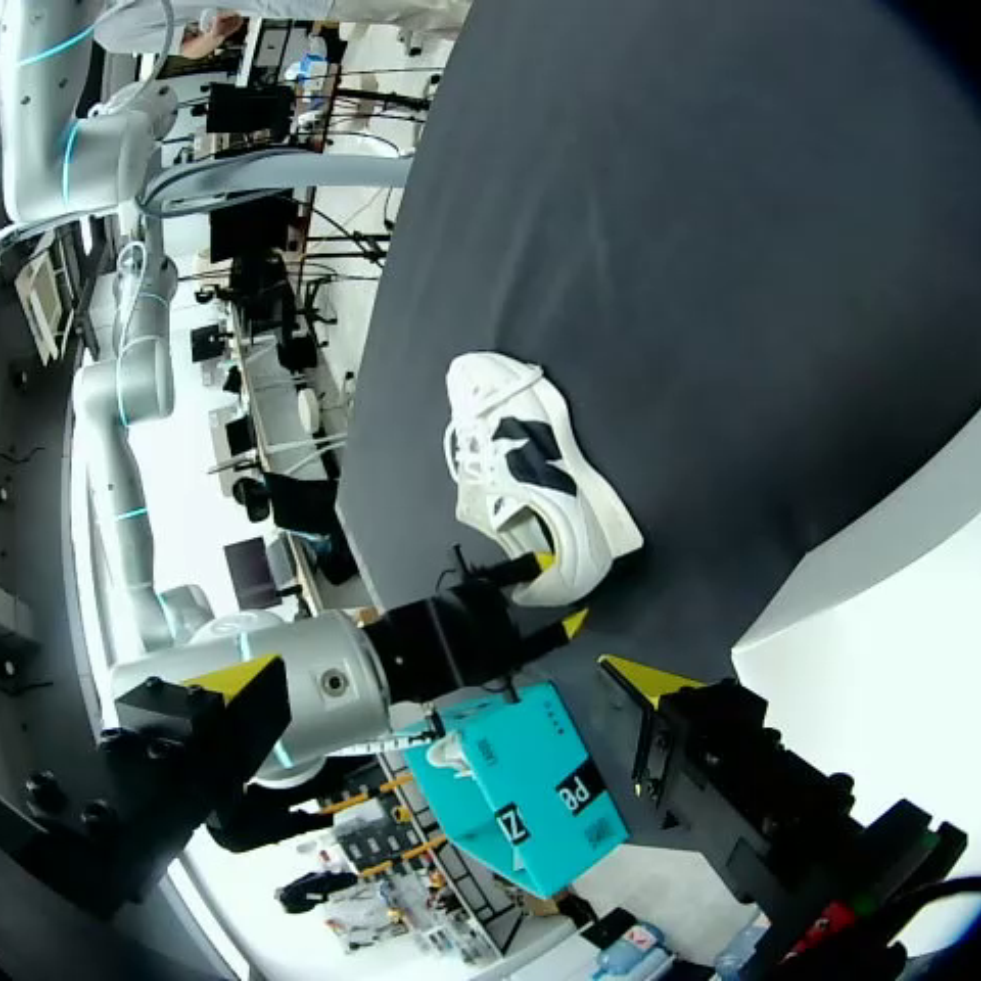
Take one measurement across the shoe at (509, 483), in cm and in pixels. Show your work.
True span ≈ 13.1 cm
Endpoints: (456, 514), (574, 446)
Apparent span = √((574 - 456)² + (514 - 446)²) = 136 px
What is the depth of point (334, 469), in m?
3.917
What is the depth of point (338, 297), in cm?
305.9
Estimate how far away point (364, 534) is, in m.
1.117
